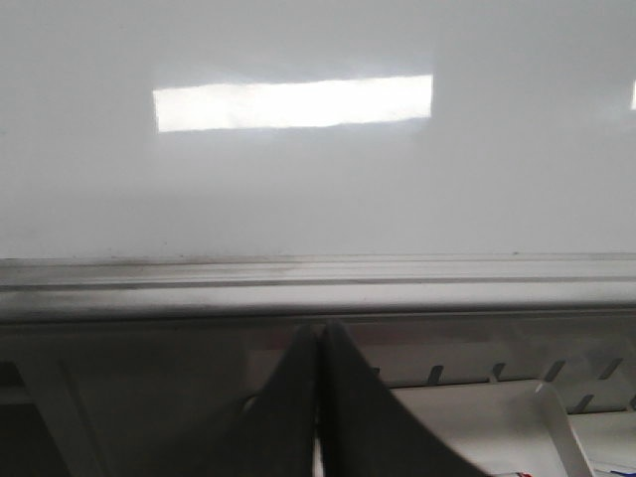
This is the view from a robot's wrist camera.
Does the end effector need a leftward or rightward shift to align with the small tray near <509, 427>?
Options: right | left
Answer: right
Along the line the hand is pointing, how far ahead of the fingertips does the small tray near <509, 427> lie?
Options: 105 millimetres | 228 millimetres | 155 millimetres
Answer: 155 millimetres
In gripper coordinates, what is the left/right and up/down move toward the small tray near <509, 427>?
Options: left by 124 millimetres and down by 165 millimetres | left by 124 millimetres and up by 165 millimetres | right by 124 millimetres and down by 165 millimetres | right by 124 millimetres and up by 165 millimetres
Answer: right by 124 millimetres and down by 165 millimetres
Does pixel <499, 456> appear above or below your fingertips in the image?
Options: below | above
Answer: below
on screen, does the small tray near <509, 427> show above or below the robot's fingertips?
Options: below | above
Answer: below
